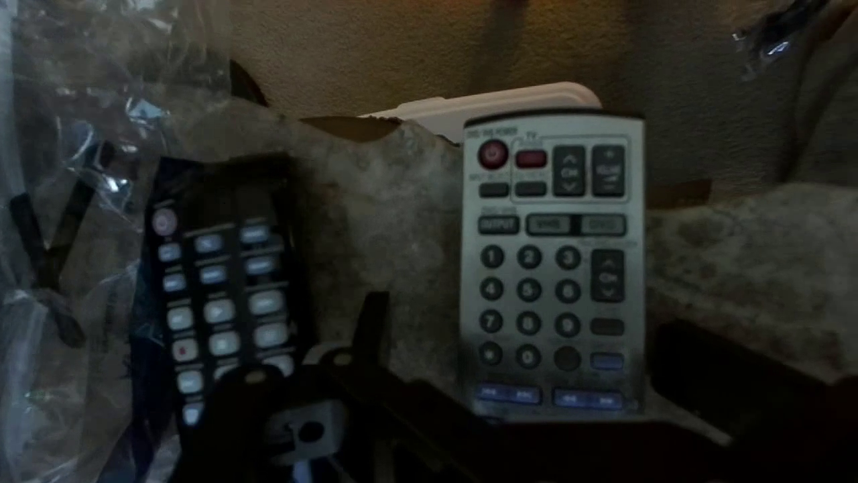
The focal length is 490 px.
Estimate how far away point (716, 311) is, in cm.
14.4
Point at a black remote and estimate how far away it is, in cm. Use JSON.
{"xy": [228, 282], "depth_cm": 14.7}
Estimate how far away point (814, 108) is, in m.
0.623
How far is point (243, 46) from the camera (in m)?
0.834
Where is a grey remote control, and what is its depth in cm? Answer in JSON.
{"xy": [552, 302], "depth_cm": 13.4}
